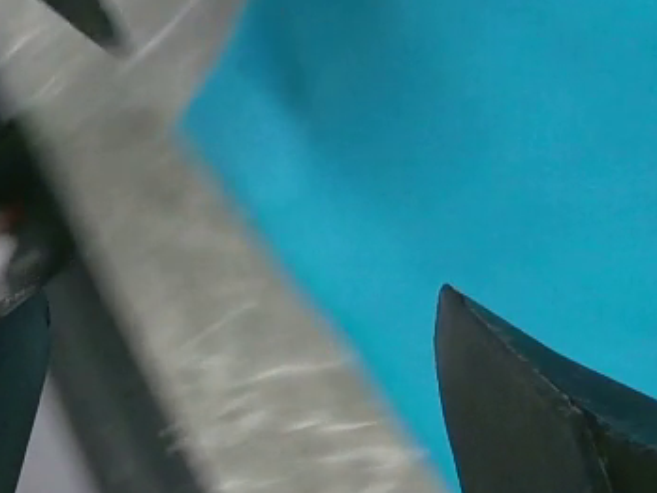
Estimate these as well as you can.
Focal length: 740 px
### How far in the gripper's pointing direction does the teal cloth at [490, 85] lie beyond the fingertips? Tell me briefly.
Something like 12.7 cm.

### how much to nudge the hand left or right for the teal cloth at [490, 85]
Tell me briefly.
8.6 cm to the right, more or less.

